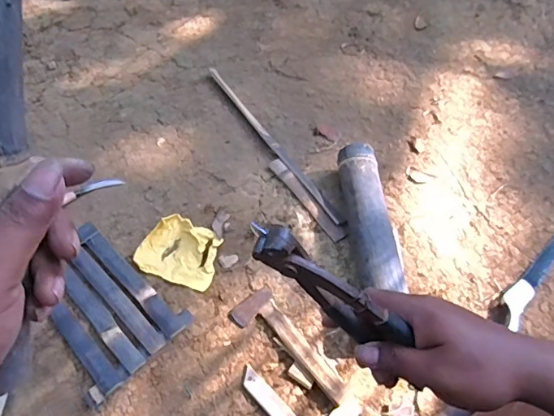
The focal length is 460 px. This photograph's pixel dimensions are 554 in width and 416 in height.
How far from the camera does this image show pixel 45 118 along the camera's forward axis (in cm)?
128.5

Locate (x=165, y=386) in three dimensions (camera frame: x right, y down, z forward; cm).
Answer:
(-20.7, 33.0, 84.5)

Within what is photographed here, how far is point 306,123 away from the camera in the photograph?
4.210ft

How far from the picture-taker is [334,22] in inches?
64.40

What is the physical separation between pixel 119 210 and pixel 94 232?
8.2cm

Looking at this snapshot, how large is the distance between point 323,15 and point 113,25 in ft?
2.48

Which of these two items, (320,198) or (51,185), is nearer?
(51,185)

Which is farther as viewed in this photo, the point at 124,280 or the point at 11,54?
the point at 124,280

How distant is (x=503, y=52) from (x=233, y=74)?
2.965ft

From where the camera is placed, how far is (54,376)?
84.4 centimetres

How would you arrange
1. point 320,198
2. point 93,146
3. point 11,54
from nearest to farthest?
point 11,54 < point 320,198 < point 93,146

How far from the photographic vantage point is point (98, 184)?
3.636 ft

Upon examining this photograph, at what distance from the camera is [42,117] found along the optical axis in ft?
4.21

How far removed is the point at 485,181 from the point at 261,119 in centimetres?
61.8

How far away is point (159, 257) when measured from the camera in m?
1.00

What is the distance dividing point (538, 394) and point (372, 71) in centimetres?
128.0

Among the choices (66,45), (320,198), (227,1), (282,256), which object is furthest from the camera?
(227,1)

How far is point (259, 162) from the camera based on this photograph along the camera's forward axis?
1.18m

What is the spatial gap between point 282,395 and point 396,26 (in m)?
1.35

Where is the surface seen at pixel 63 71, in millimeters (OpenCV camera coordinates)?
(-678, -432, 1450)

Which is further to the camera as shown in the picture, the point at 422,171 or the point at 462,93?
the point at 462,93

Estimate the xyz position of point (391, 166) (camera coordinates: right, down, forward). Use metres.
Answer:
(0.300, -0.109, 1.189)

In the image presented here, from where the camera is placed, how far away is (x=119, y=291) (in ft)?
3.09
